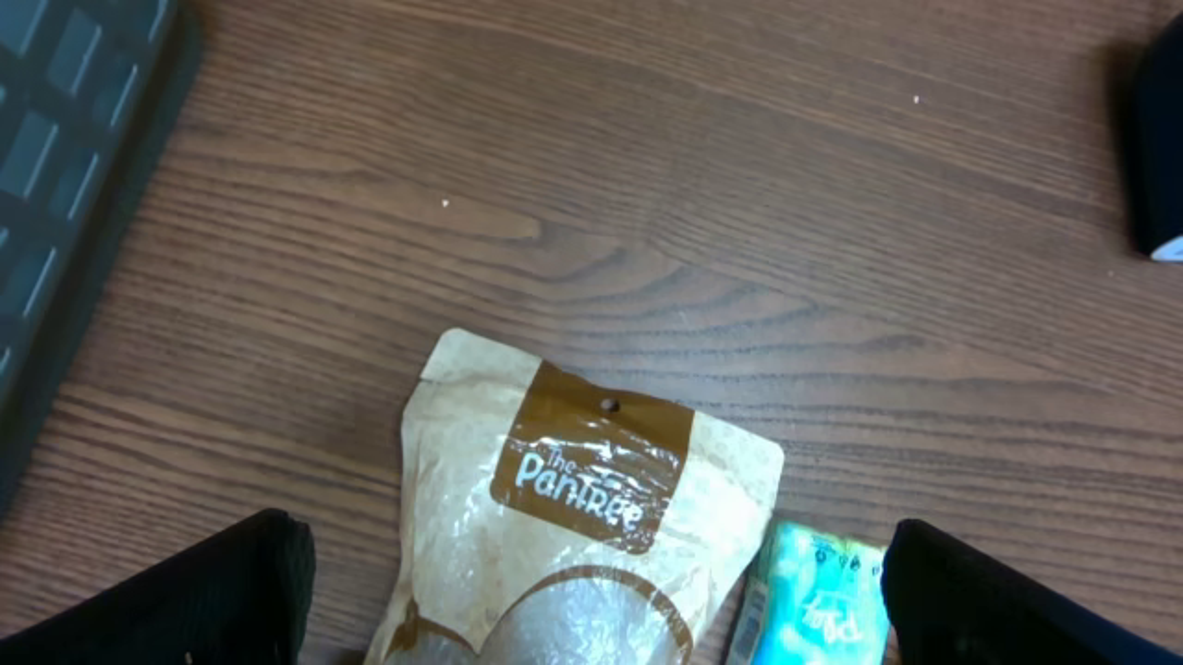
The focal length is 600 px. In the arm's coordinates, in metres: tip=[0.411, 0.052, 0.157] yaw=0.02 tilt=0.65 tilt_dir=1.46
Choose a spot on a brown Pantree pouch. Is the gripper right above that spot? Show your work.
Brown Pantree pouch: pixel (588, 495)
Spot straight below the gripper: (553, 487)
Offset right in the image ~ 0.013 m
Offset up in the image ~ -0.003 m
Image right, in the arm's axes = (cos(yaw), sin(yaw)) = (cos(0.02), sin(0.02)) = (1.000, 0.020)
Image up, in the arm's axes = (-sin(yaw), cos(yaw)) = (-0.020, 1.000)
Move = offset right * image right + offset up * image up = 0.013 * (1.000, 0.020) + (-0.003) * (-0.020, 1.000) = (0.013, -0.003) m
Goal = tip + move = (0.411, 0.052) + (0.013, -0.003) = (0.424, 0.049) m
Length of the move = sqrt(0.013**2 + (-0.003)**2) = 0.013 m
Lined up (within 0.02 m)? 0.013 < 0.02, so yes
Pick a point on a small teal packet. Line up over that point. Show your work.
Small teal packet: pixel (816, 621)
Spot straight below the gripper: (553, 487)
Offset right in the image ~ 0.102 m
Offset up in the image ~ -0.050 m
Image right, in the arm's axes = (cos(yaw), sin(yaw)) = (cos(0.02), sin(0.02)) = (1.000, 0.020)
Image up, in the arm's axes = (-sin(yaw), cos(yaw)) = (-0.020, 1.000)
Move = offset right * image right + offset up * image up = 0.102 * (1.000, 0.020) + (-0.050) * (-0.020, 1.000) = (0.103, -0.048) m
Goal = tip + move = (0.411, 0.052) + (0.103, -0.048) = (0.514, 0.004) m
Length of the move = sqrt(0.103**2 + (-0.048)**2) = 0.114 m
Lined up already (within 0.02 m)? 0.114 >= 0.02, so no
